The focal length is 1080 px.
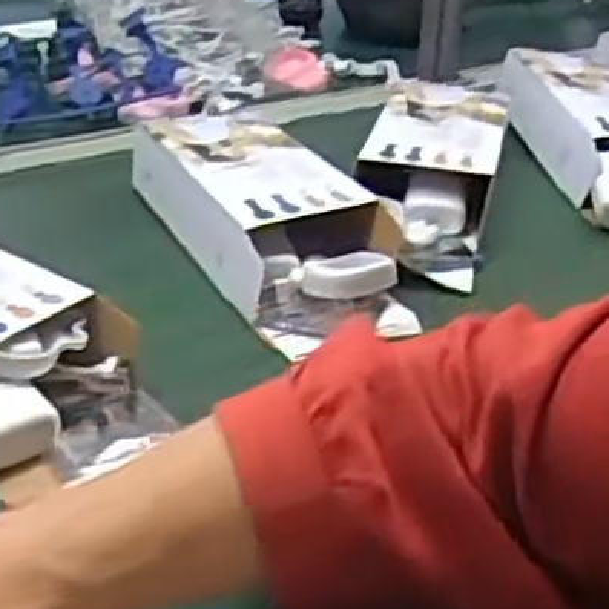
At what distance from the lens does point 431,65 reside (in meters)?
1.070

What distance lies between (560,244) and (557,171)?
0.068 m

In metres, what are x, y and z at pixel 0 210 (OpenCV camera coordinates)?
(-0.217, -0.067, 0.767)

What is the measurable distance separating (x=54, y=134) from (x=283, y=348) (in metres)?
0.351

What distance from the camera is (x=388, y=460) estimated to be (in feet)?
1.201

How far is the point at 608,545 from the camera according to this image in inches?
13.84

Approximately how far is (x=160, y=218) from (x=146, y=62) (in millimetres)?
241

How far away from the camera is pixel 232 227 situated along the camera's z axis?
684 millimetres

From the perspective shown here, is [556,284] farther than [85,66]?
No

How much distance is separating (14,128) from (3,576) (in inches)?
23.59

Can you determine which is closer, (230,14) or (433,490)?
(433,490)

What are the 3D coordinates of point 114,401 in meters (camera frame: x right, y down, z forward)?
(-0.099, 0.050, 0.568)

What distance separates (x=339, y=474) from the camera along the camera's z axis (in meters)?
0.366

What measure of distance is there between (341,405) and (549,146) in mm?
553

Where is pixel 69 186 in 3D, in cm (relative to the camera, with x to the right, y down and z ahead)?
(-17.8, -9.0, 81.3)

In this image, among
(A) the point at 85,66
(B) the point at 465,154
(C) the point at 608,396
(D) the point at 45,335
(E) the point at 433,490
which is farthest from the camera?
(A) the point at 85,66

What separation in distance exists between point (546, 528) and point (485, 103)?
564 mm

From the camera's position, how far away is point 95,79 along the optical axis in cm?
93.1

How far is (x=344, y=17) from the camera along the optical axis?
122.7cm

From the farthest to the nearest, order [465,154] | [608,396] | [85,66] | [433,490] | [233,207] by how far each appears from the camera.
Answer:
1. [85,66]
2. [465,154]
3. [233,207]
4. [433,490]
5. [608,396]

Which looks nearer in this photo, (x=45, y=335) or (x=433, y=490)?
(x=433, y=490)

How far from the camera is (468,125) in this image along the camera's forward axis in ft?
2.709

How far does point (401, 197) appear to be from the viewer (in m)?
0.755
